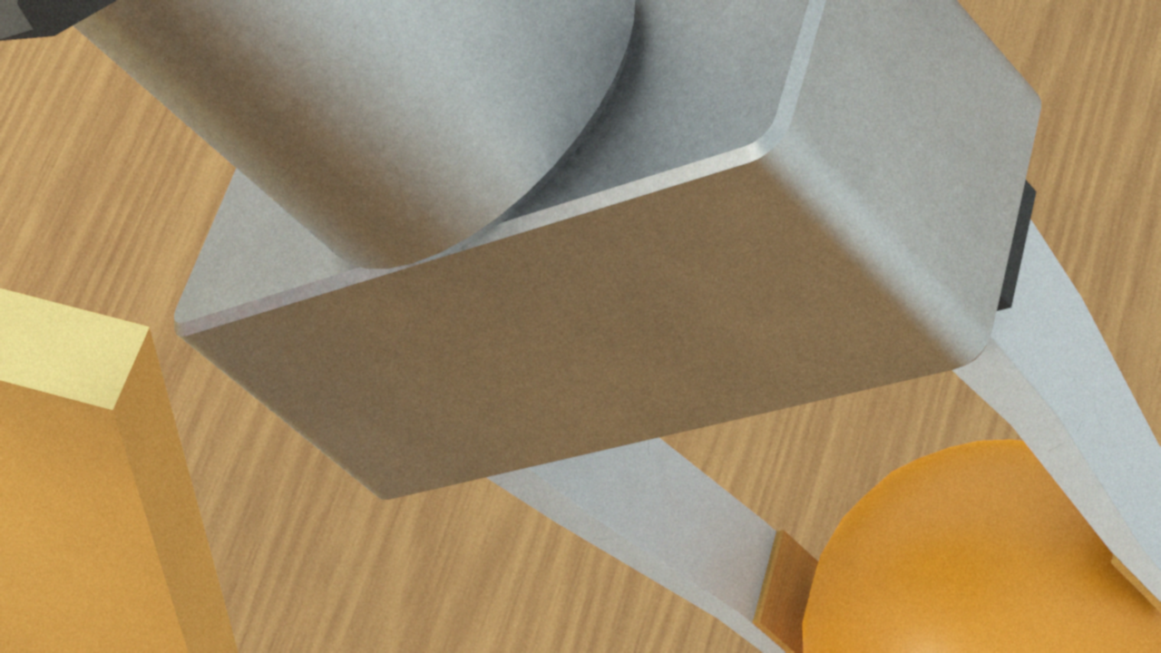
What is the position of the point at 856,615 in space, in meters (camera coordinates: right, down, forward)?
(0.050, 0.052, 0.488)

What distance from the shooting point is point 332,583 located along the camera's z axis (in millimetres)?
1639

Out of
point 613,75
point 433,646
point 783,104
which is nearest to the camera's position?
point 783,104

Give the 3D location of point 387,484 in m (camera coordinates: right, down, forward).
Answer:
(-0.034, 0.028, 0.477)

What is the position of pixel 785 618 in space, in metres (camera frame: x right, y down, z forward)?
(0.040, 0.057, 0.524)

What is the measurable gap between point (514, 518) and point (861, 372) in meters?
1.259

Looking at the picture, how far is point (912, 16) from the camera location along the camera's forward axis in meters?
0.404

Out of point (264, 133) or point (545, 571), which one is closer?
point (264, 133)

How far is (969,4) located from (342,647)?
635mm

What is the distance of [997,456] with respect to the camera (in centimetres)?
49.6

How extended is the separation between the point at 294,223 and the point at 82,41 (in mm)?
1444

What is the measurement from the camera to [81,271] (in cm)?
175.5

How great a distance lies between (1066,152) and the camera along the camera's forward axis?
5.907 feet

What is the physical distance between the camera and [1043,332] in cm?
43.3

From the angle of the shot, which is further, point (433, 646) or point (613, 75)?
point (433, 646)

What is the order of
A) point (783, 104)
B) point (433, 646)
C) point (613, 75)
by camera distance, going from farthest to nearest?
point (433, 646), point (613, 75), point (783, 104)

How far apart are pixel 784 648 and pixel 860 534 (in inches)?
1.48

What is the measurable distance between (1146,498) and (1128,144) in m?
1.374

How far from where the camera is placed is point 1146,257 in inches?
69.20

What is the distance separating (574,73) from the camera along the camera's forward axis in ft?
1.308

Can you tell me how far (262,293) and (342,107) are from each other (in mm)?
63

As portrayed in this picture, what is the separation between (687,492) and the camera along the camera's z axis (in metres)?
0.517

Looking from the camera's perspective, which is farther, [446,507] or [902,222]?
[446,507]
